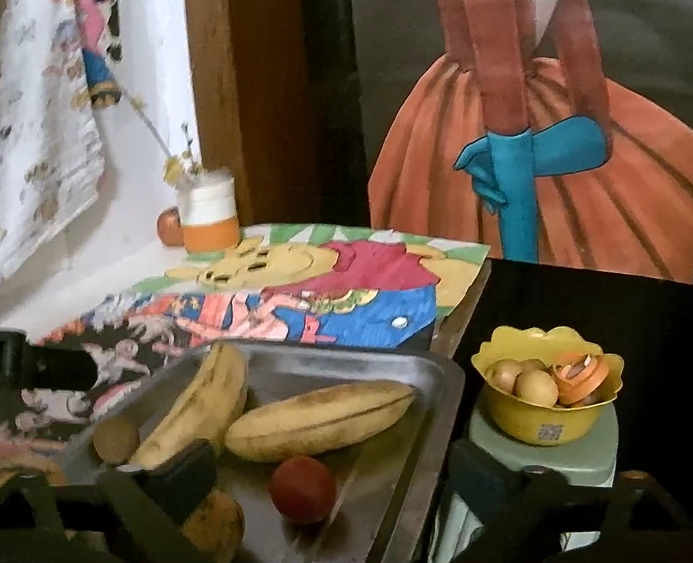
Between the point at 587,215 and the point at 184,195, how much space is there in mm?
599

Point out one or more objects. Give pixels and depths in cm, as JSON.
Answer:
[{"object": "red tomato", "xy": [302, 488], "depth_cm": 17.4}, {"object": "yellowish fruit", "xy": [215, 521], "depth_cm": 13.9}, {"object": "steel tray", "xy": [426, 405], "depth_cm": 24.6}, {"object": "small round tan fruit", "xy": [116, 439], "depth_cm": 22.1}]

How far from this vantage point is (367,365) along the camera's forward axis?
0.29m

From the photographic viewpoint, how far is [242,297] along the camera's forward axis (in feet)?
1.29

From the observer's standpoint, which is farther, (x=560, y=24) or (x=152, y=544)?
(x=560, y=24)

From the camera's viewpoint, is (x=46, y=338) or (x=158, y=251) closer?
(x=46, y=338)

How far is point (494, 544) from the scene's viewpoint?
0.201 feet

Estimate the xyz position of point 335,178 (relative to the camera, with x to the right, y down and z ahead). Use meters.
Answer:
(-0.019, -0.189, 0.827)

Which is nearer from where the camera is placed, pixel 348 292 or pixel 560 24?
pixel 348 292

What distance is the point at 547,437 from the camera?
1.721ft

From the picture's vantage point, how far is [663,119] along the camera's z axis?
55.0 cm

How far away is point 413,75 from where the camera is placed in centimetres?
69.7

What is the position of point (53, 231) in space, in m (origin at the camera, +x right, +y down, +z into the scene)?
(-0.361, -0.073, 0.483)

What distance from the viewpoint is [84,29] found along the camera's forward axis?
1.596ft

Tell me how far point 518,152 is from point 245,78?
0.43m

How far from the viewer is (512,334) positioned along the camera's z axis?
655 mm

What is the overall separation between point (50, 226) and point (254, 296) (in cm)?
30.7

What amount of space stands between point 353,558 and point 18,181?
0.53 meters
